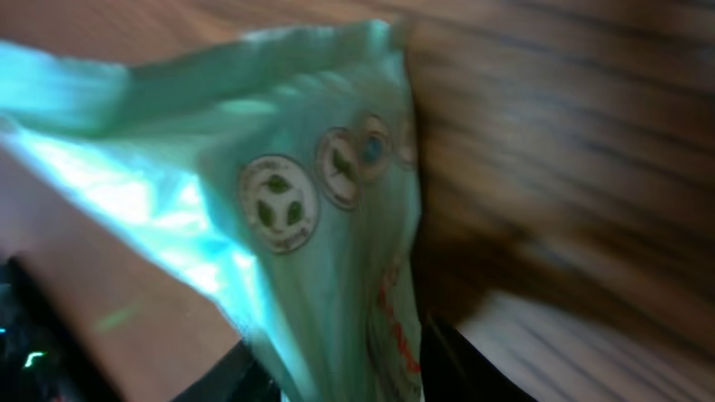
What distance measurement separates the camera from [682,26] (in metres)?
0.068

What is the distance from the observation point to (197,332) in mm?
220

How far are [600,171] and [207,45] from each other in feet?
0.470

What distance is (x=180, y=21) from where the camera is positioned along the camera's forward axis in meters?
0.152

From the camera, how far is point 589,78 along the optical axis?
3.08 inches

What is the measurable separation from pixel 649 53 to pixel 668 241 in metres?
0.040

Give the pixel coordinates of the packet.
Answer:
[313,223]

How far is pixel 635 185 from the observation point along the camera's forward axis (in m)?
0.079

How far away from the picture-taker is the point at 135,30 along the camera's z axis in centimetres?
17.2

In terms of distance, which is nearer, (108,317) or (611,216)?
(611,216)

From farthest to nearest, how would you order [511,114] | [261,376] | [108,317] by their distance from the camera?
[108,317]
[511,114]
[261,376]

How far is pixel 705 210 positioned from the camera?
7.3cm

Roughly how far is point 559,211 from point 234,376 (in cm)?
8.1

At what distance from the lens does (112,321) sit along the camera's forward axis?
1.005 feet

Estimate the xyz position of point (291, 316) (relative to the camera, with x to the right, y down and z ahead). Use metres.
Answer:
(-0.012, 0.023, 0.070)

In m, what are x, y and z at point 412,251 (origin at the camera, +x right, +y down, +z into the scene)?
(0.019, 0.017, 0.116)

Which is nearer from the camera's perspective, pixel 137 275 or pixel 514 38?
pixel 514 38

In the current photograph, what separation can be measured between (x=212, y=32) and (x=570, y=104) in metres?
0.129
